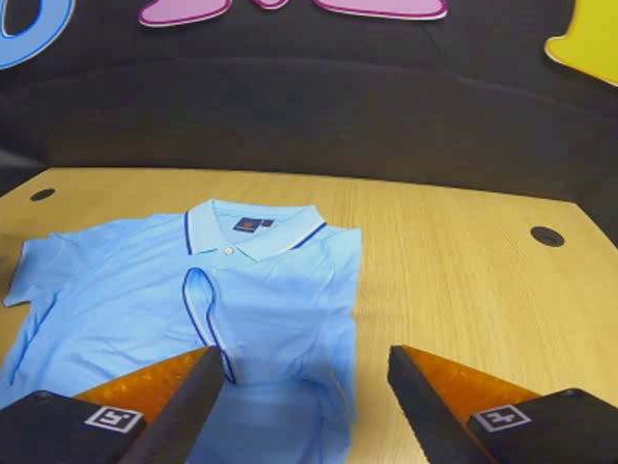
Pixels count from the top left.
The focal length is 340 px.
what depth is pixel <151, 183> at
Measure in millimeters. 526
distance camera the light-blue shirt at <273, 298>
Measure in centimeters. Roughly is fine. 32
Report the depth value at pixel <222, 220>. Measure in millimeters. 429
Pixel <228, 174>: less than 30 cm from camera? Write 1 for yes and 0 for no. 0
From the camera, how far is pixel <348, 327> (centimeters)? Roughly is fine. 29
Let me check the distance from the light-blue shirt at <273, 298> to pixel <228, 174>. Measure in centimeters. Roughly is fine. 31
